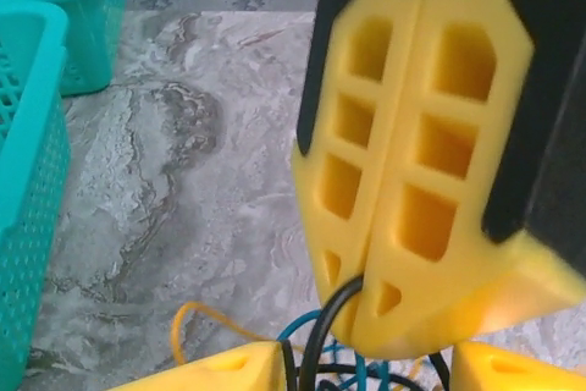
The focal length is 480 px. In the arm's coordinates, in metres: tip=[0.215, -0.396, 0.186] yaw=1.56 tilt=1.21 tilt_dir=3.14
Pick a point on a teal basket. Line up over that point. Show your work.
Teal basket: pixel (16, 142)
Going straight down, the gripper lands at: (366, 369)
Error right in the image ≈ -0.166 m
Error up in the image ≈ 0.130 m
Image right, in the arm's axes = (cos(yaw), sin(yaw)) = (cos(1.56), sin(1.56)) = (0.011, 1.000)
Image up, in the arm's axes = (-sin(yaw), cos(yaw)) = (-1.000, 0.011)
Move = error right · image right + error up · image up = -0.166 · (0.011, 1.000) + 0.130 · (-1.000, 0.011) = (-0.132, -0.165) m
Target = tip + move = (0.215, -0.396) + (-0.132, -0.165) = (0.083, -0.561) m
Length of the move = √((-0.132)² + (-0.165)²) = 0.211 m
Lined up before moving (within 0.02 m)? 0.211 ≥ 0.02, so no
